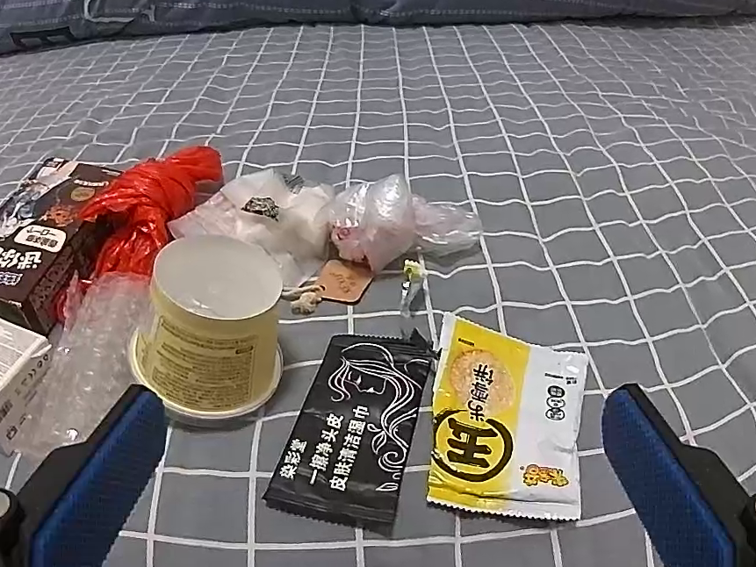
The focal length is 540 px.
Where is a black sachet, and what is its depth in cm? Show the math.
Location: (355, 432)
Edge pixels: (299, 410), (413, 438)
Size in the image = √((413 − 299)² + (438 − 410)²) = 117 px
True size ≈ 6.0 cm
Distance = focal length × true size ÷ size in the image = 540 × 6.0 ÷ 117 = 27.7 cm
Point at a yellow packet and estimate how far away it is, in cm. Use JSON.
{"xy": [504, 427], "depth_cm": 26.1}
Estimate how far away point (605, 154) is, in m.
0.489
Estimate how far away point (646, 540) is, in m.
0.217
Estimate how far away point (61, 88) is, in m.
0.690
